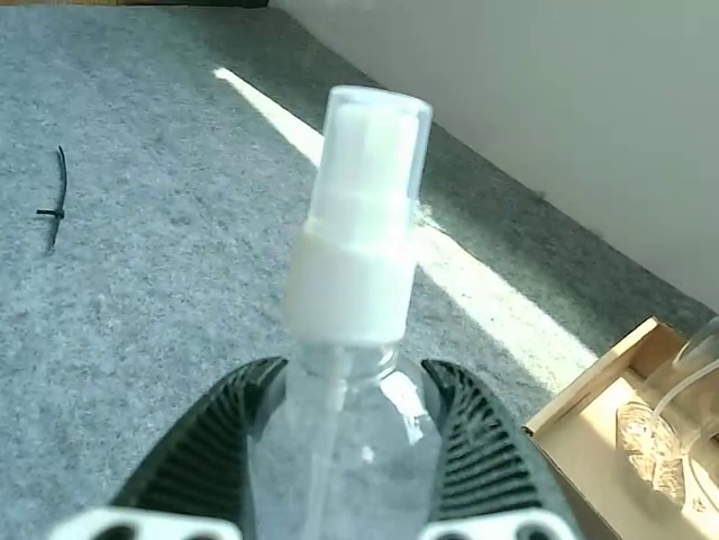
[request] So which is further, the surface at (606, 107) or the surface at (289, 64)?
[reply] surface at (289, 64)
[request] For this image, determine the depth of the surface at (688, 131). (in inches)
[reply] 15.2
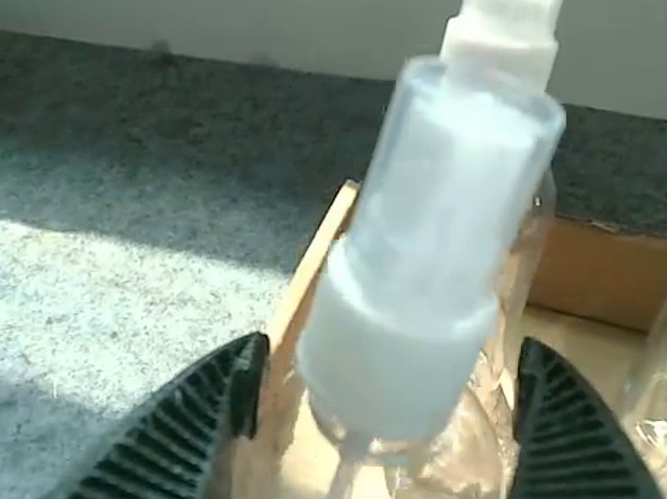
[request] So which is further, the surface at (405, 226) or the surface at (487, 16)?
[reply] surface at (487, 16)
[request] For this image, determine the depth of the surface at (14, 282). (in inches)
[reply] 9.7
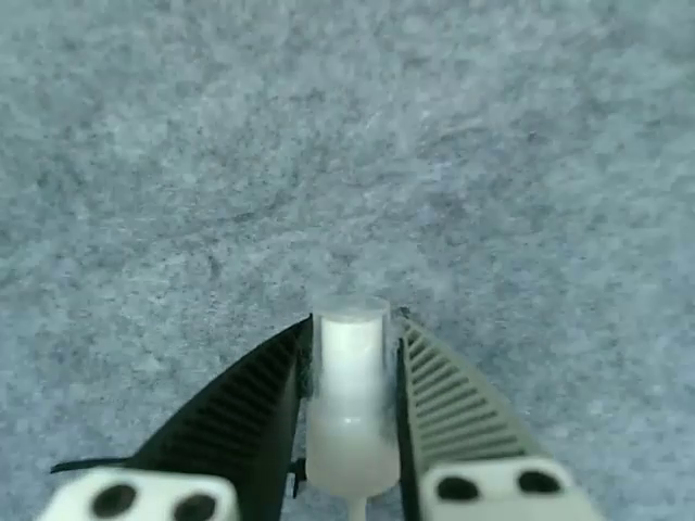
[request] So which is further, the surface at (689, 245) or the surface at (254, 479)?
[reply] surface at (689, 245)
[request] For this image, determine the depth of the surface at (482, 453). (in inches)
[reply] 3.4
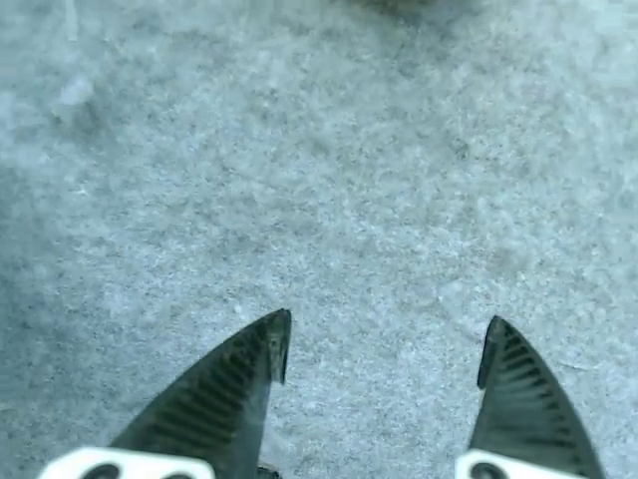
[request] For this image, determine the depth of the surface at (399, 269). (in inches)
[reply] 7.8
